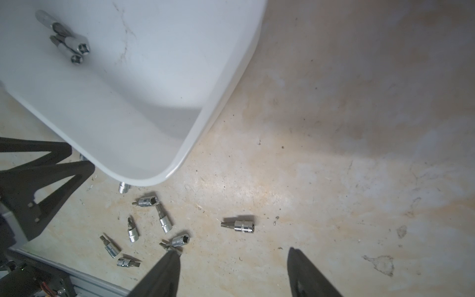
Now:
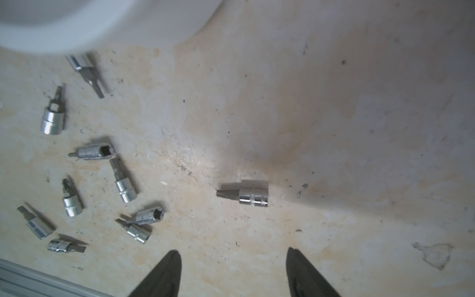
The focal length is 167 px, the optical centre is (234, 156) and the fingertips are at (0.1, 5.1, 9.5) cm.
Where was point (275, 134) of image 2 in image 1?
[252, 187]
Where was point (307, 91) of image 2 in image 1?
[266, 163]
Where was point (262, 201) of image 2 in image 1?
[248, 229]
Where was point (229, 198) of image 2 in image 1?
[229, 227]
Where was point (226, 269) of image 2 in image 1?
[236, 278]
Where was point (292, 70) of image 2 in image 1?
[255, 152]
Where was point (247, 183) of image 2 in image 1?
[240, 216]
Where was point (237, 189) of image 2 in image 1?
[234, 221]
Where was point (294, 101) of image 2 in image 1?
[259, 168]
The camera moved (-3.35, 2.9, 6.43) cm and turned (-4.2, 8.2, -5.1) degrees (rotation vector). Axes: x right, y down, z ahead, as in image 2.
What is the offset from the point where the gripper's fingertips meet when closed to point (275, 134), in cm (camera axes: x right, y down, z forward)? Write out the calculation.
Match in image 1: (252, 187)
Lens distortion: small
With the camera's turn undone = (252, 187) rotated by (4.2, -8.2, 5.1) degrees = (226, 175)
Shift in x = 226 - 275 = -49 px
Pixels from centre = 226 - 234 = -8 px
Depth = (focal length · move right - pixels from centre · move ahead) / shift = (167 · (-3.35) - (-8) · 6.43) / (-49) = (-559.45 - (-51.44)) / (-49) = -508.01 / (-49) = 10.4 cm
Right of the camera = (x - centre x) · depth / focal length = (275 - 234) · 10.4 / 167 = 2.6 cm
Down from the camera = (y - centre y) · depth / focal length = (134 - 156) · 10.4 / 167 = -1.4 cm
From the fingertips = (right, down, depth) - fingertips = (2.6, -1.4, 10.4) - (0.1, 5.1, 9.5) = (2.5, -6.5, 0.9) cm
If I closed now, would that point be between the fingertips? no
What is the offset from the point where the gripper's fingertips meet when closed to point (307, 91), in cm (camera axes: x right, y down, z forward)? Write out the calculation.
Match in image 1: (266, 163)
Lens distortion: small
With the camera's turn undone = (266, 163) rotated by (4.2, -8.2, 5.1) degrees = (242, 152)
Shift in x = 242 - 307 = -65 px
Pixels from centre = 242 - 234 = 8 px
Depth = (focal length · move right - pixels from centre · move ahead) / shift = (167 · (-3.35) - 8 · 6.43) / (-65) = (-559.45 - 51.44) / (-65) = -610.89 / (-65) = 9.4 cm
Right of the camera ≈ 4.2 cm
Down from the camera ≈ -3.4 cm
From the fingertips = (right, down, depth) - fingertips = (4.2, -3.4, 9.4) - (0.1, 5.1, 9.5) = (4.1, -8.5, -0.1) cm
If I closed now, would that point be between the fingertips? no
